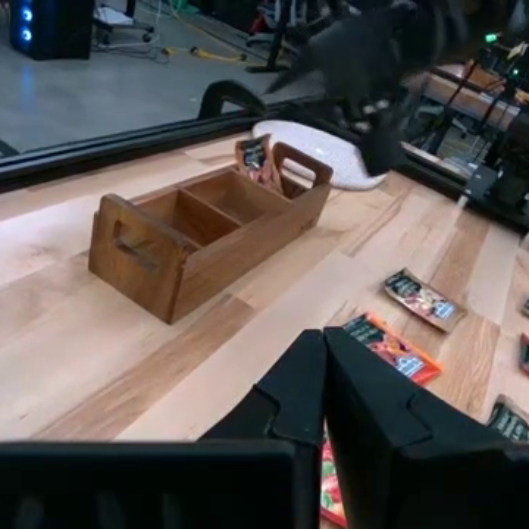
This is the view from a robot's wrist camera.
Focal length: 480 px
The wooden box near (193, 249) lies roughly 0.207 m from the fingertips.
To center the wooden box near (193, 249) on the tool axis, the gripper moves 0.067 m to the left and 0.036 m down.
